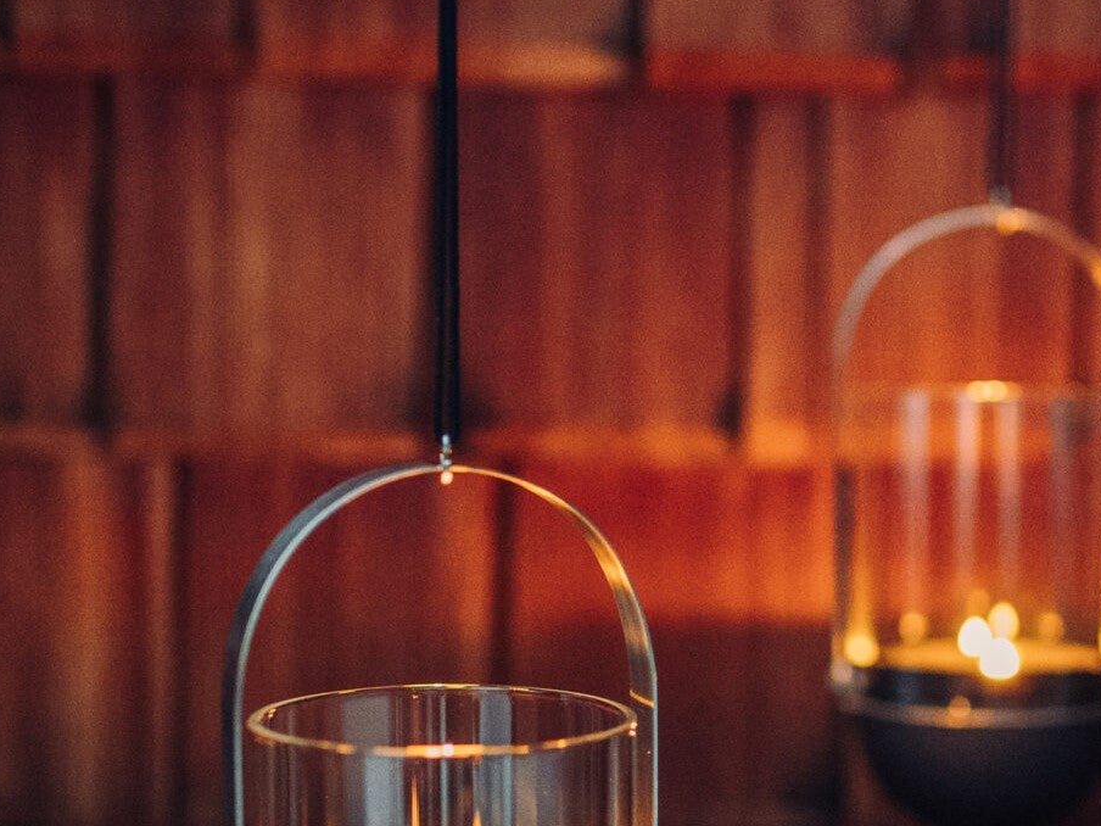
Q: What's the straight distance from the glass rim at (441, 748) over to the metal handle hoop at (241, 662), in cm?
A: Estimated: 5.2 cm.
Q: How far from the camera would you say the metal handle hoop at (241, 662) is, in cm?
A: It's about 56.4 cm away.
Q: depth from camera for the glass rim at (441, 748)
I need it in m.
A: Looks like 0.545 m.
